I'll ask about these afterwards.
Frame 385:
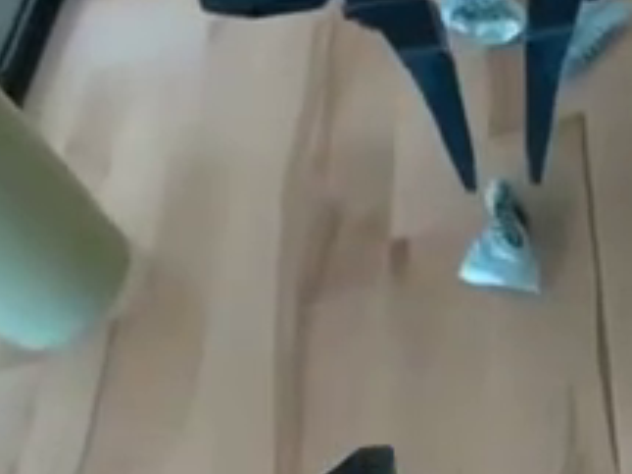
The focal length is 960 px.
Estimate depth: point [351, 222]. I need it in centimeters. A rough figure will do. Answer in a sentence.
The estimated depth of point [351, 222] from the camera is 42 cm.
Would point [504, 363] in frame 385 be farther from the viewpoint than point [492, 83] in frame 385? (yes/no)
no
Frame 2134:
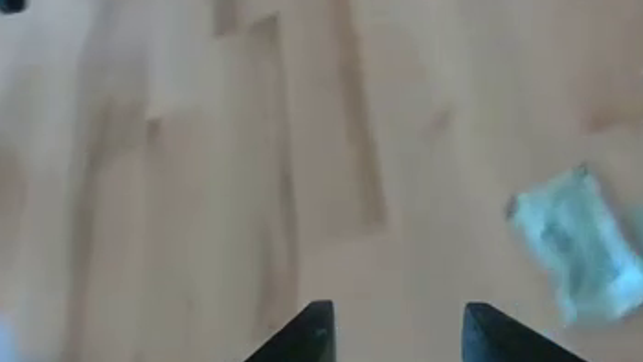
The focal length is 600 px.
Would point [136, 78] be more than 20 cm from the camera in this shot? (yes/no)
yes
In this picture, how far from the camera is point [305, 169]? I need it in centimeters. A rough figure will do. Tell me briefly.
Point [305, 169] is at a depth of 29 cm.
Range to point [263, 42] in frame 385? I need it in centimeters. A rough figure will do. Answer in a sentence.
Point [263, 42] in frame 385 has a depth from the camera of 55 cm.
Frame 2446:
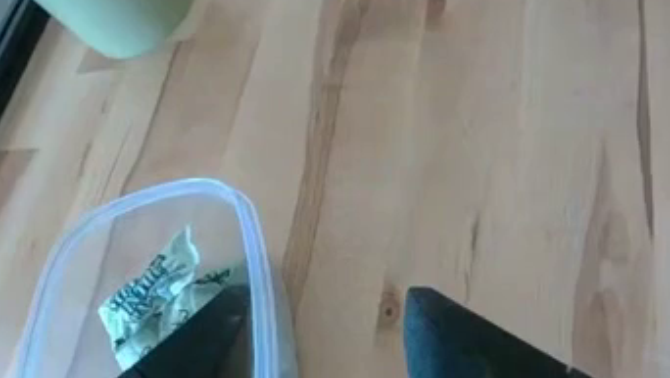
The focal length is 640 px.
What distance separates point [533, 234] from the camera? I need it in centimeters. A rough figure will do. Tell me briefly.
Point [533, 234] lies at roughly 23 cm from the camera.
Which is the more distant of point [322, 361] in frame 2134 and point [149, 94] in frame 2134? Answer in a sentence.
Checking point [322, 361] in frame 2134 against point [149, 94] in frame 2134, the farther from the camera turns out to be point [149, 94] in frame 2134.
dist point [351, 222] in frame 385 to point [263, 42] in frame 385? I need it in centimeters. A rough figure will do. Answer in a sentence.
The 3D distance between point [351, 222] in frame 385 and point [263, 42] in frame 385 comes to 17 cm.
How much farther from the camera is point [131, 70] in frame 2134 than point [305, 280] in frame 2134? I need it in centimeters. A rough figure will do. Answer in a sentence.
Point [131, 70] in frame 2134 is farther from the camera than point [305, 280] in frame 2134 by 13 cm.
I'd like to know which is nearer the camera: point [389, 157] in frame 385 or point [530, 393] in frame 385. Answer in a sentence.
Looking at point [389, 157] in frame 385 and point [530, 393] in frame 385, what sits nearer the lens is point [530, 393] in frame 385.
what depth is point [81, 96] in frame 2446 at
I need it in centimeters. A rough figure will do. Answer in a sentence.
Point [81, 96] in frame 2446 appears at a camera distance of 37 cm.
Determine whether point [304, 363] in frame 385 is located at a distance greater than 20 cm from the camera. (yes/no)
yes
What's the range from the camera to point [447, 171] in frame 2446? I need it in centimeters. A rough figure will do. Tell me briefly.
The depth of point [447, 171] in frame 2446 is 25 cm.
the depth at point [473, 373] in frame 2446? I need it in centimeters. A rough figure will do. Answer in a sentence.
Point [473, 373] in frame 2446 appears at a camera distance of 8 cm.
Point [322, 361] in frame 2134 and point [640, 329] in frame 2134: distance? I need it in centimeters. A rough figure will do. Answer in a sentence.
From point [322, 361] in frame 2134 to point [640, 329] in frame 2134 it is 16 cm.
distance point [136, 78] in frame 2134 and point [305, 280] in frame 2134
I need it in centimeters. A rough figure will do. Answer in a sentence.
The distance separating point [136, 78] in frame 2134 and point [305, 280] in frame 2134 is roughly 19 cm.
